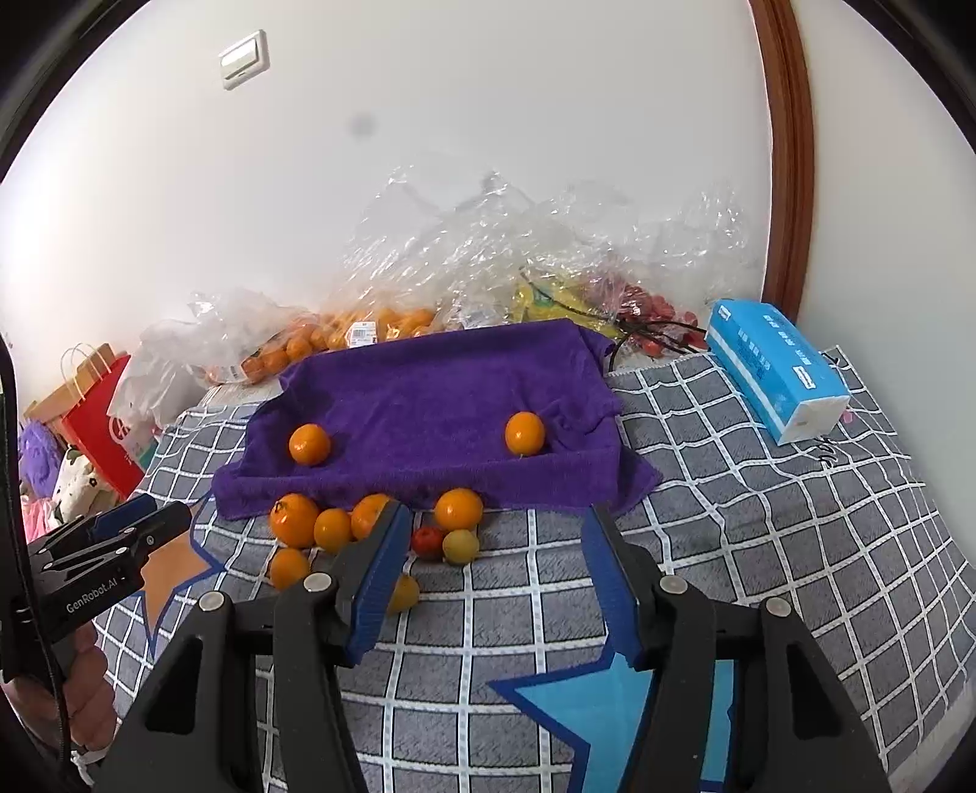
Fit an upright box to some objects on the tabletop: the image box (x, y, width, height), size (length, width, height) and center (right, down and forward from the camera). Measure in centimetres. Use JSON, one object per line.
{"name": "yellow-green fruit", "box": [442, 529, 37, 36], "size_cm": [2.3, 1.7, 1.5], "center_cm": [-1.7, 10.1, 23.3]}

